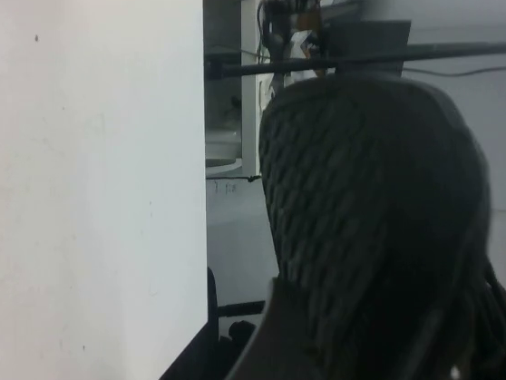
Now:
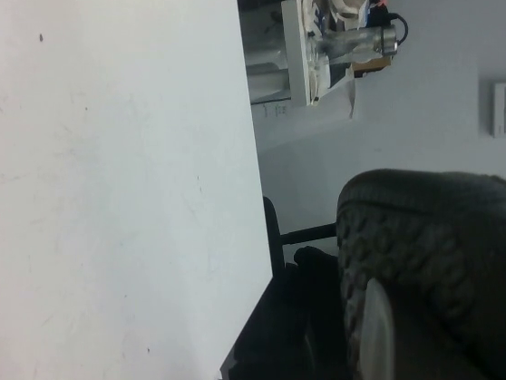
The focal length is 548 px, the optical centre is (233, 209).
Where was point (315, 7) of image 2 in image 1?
[271, 90]
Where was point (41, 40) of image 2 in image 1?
[36, 40]
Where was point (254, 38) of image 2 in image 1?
[215, 117]
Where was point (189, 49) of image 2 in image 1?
[157, 89]
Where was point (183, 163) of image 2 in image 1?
[139, 186]
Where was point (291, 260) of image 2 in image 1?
[226, 334]
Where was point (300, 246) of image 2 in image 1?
[236, 320]
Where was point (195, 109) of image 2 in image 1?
[156, 142]
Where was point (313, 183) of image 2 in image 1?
[254, 261]
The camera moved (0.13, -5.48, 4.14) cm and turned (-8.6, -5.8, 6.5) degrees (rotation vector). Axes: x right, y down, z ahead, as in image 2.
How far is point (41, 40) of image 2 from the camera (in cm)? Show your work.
In image 1: (36, 40)
Lens distortion: small
With the camera's turn undone = (36, 40) rotated by (8.6, 5.8, -6.5) degrees = (65, -26)
Disparity in y = -26 - 40 = -66 px
Pixels from centre = -26 - 209 = -235 px
Depth = (focal length * move down - pixels from centre * move ahead) / disparity = (548 * (-5.48) - (-235) * 4.14) / (-66) = (-3003.04 - (-972.9)) / (-66) = -2030.14 / (-66) = 30.8 cm
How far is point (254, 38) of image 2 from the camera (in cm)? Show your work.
In image 1: (215, 117)
Lens distortion: small
With the camera's turn undone = (215, 117) rotated by (8.6, 5.8, -6.5) degrees = (255, 29)
Disparity in y = 29 - 38 = -9 px, too small to triangulate
Depth ~ 250.2 cm
